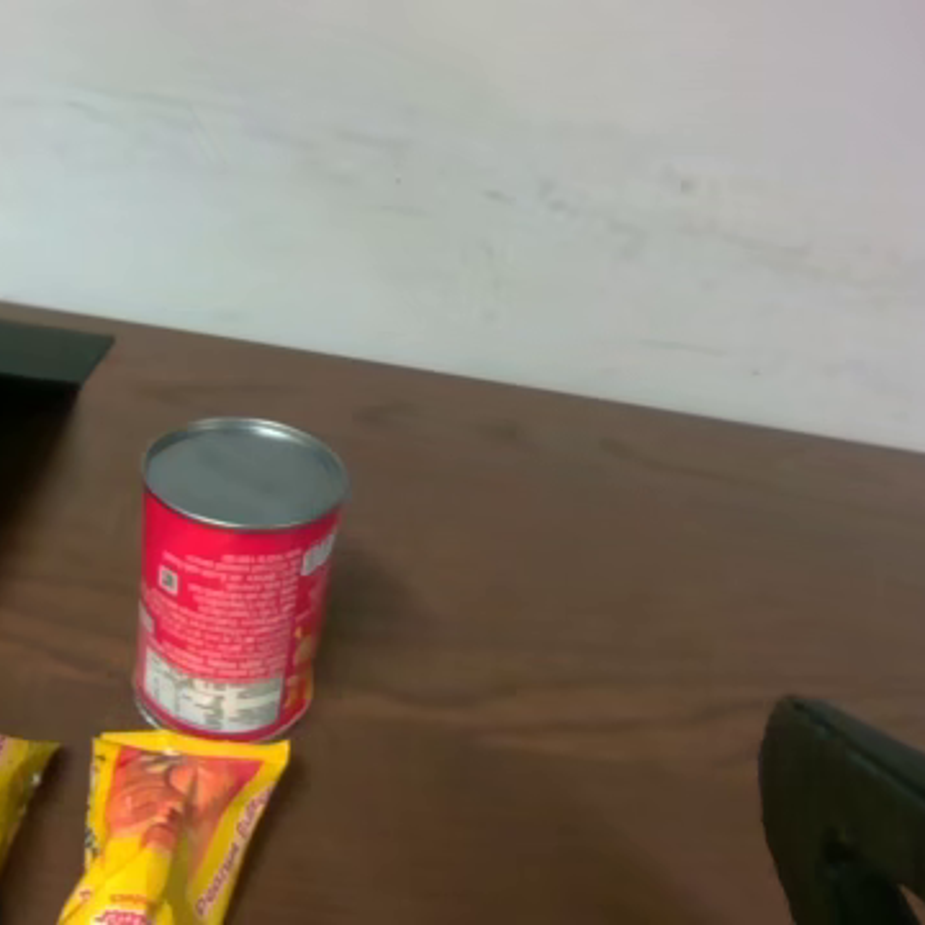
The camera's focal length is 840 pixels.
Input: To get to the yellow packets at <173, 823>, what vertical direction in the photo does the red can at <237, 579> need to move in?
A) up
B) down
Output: B
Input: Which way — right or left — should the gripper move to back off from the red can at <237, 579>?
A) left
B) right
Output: B
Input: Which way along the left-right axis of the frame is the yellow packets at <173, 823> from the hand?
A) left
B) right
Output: A
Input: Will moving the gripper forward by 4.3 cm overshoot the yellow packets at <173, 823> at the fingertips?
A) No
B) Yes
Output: A
